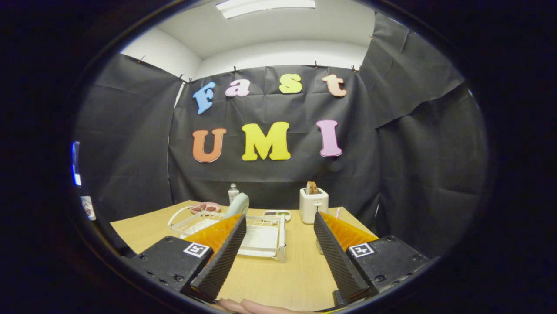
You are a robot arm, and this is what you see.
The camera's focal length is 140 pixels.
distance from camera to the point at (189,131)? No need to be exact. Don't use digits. one hundred centimetres
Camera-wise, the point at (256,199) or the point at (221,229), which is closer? the point at (221,229)
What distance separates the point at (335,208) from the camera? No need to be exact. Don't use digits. eighty-four centimetres
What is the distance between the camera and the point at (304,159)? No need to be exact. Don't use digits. ninety-seven centimetres
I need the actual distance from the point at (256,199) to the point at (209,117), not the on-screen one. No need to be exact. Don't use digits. eighty-five centimetres
